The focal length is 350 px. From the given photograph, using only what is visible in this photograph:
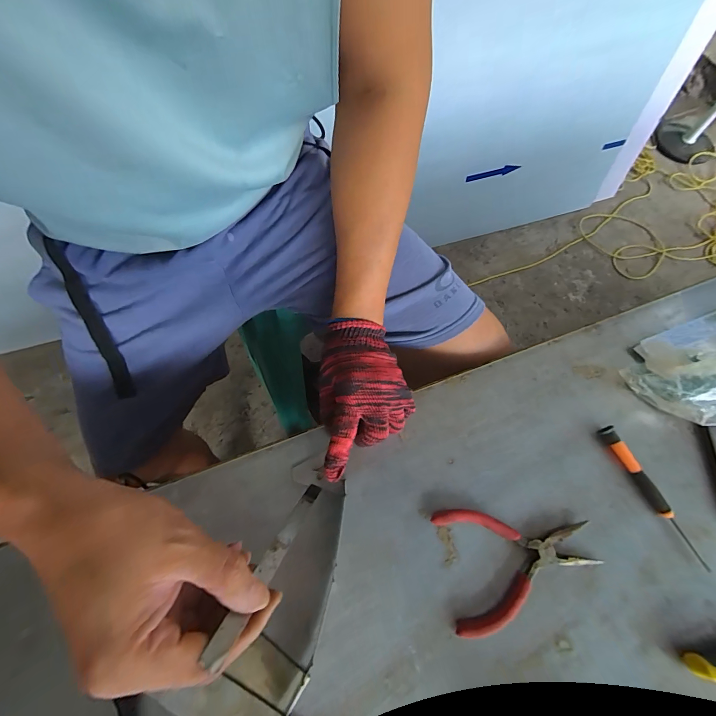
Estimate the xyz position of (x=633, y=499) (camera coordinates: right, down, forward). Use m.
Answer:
(0.283, 0.145, 0.357)

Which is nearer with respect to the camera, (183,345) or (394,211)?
(394,211)

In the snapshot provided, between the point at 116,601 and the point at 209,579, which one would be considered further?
the point at 209,579

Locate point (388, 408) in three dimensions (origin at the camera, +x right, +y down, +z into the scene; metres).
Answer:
(0.030, 0.050, 0.341)

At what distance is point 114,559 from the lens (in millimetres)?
174

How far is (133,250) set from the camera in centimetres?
38.2

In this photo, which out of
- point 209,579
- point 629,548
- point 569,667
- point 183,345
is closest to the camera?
point 209,579

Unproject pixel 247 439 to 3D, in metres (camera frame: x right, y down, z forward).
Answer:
(-0.354, 0.261, 1.114)

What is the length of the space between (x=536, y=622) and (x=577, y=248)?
1.560 metres

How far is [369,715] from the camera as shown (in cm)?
28.0

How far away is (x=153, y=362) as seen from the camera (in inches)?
18.56

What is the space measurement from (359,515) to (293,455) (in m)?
0.090

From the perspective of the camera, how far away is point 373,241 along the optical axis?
35.5 cm

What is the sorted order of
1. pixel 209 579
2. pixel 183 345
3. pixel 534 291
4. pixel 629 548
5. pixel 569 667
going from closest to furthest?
1. pixel 209 579
2. pixel 569 667
3. pixel 629 548
4. pixel 183 345
5. pixel 534 291

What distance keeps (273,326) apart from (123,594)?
410 millimetres

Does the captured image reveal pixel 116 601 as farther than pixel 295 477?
No

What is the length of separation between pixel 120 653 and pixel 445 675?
10.22 inches

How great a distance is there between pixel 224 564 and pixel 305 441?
7.09 inches

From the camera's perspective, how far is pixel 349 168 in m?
0.334

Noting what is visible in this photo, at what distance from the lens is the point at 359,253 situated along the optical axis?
0.357 m

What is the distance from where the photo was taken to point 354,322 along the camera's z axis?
1.231ft

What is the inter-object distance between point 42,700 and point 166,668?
226 millimetres

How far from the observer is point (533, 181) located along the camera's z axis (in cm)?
138.0
